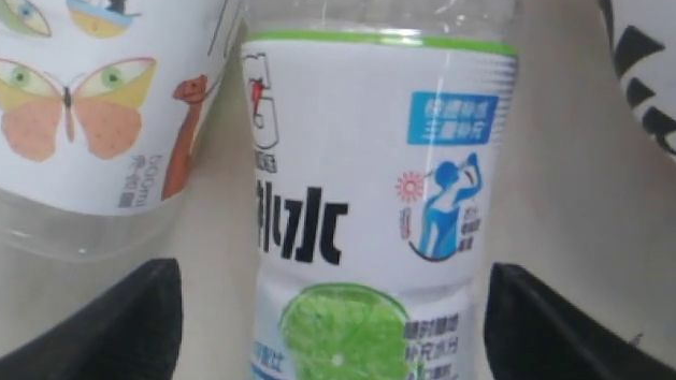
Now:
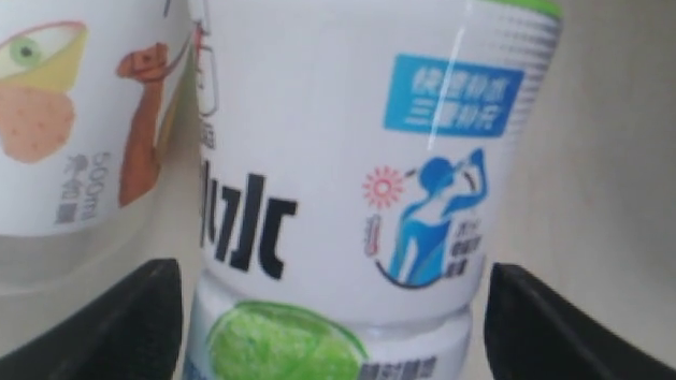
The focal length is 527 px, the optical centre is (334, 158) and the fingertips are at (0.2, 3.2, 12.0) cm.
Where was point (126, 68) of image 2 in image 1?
[179, 92]
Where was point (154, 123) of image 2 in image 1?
[191, 136]
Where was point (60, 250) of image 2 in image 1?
[117, 229]
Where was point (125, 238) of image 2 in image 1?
[159, 228]
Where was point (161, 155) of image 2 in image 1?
[192, 161]
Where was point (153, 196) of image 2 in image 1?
[182, 195]
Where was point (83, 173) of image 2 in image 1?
[141, 170]
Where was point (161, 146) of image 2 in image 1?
[193, 155]
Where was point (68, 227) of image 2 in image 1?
[126, 210]
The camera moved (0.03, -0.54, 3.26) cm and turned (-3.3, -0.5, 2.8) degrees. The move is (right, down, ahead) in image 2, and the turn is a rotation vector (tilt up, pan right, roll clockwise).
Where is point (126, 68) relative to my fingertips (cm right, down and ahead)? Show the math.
In image 1: (179, 92)
Lens distortion: small
Without the rotation = (179, 92) rotated by (3.3, 0.5, -2.8) degrees = (179, 69)
Disparity in x = 179 − 126 = 53 px
Pixels from centre = 179 − 334 = -155 px
Depth = (focal length × move right − pixels from centre × move ahead) ÷ disparity = (527 × 0.03 − (-155) × 3.26) ÷ 53 = (15.81 − (-505.3)) ÷ 53 = 521.11 ÷ 53 = 9.8 cm
Right of the camera = (x − centre x) × depth ÷ focal length = (126 − 334) × 9.8 ÷ 527 = -3.9 cm
Down from the camera = (y − centre y) × depth ÷ focal length = (68 − 158) × 9.8 ÷ 527 = -1.7 cm
From the fingertips = (right, down, depth) − fingertips = (-3.9, -1.7, 9.8) − (0.2, 3.2, 12.0) = (-4.1, -4.9, -2.2) cm
Between the fingers? no
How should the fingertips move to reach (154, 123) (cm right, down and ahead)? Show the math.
In image 1: (191, 136)
Lens distortion: small
Without the rotation = (191, 136) rotated by (3.3, 0.5, -2.8) degrees = (194, 113)
Disparity in x = 194 − 154 = 40 px
Pixels from centre = 194 − 334 = -140 px
Depth = (focal length × move right − pixels from centre × move ahead) ÷ disparity = (527 × 0.03 − (-140) × 3.26) ÷ 40 = (15.81 − (-456.4)) ÷ 40 = 472.21 ÷ 40 = 11.8 cm
Right of the camera = (x − centre x) × depth ÷ focal length = (154 − 334) × 11.8 ÷ 527 = -4.0 cm
Down from the camera = (y − centre y) × depth ÷ focal length = (123 − 158) × 11.8 ÷ 527 = -0.8 cm
From the fingertips = (right, down, depth) − fingertips = (-4.0, -0.8, 11.8) − (0.2, 3.2, 12.0) = (-4.2, -4.0, -0.2) cm
Between the fingers? no
